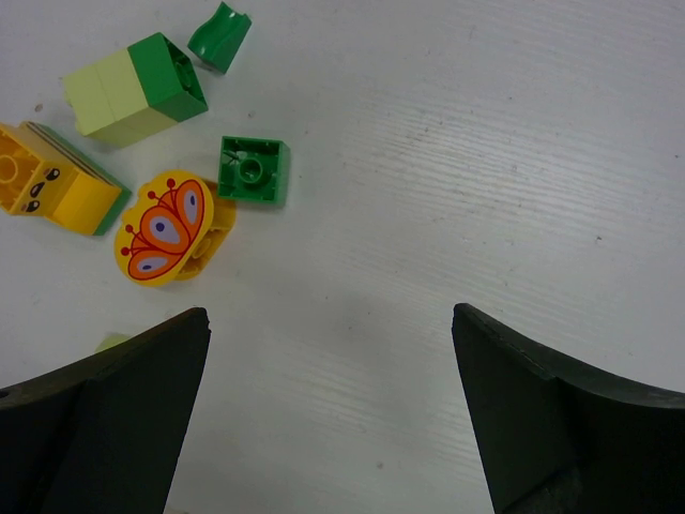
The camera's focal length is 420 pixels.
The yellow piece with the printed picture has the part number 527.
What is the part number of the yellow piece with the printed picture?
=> Its part number is 527.
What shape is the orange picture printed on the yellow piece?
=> A butterfly
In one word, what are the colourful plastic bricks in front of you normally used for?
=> Building
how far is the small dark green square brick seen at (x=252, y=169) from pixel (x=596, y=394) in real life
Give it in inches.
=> 7.5 inches
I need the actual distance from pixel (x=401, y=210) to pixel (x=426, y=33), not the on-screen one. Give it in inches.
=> 3.8 inches
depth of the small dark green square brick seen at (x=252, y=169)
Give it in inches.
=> 8.7 inches
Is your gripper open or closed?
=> It is open
